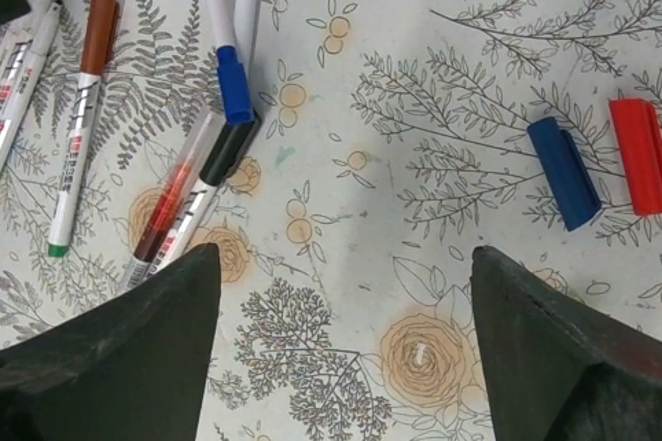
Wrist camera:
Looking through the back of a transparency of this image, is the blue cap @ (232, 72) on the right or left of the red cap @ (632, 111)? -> right
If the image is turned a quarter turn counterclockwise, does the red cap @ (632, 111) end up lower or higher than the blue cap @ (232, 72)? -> higher
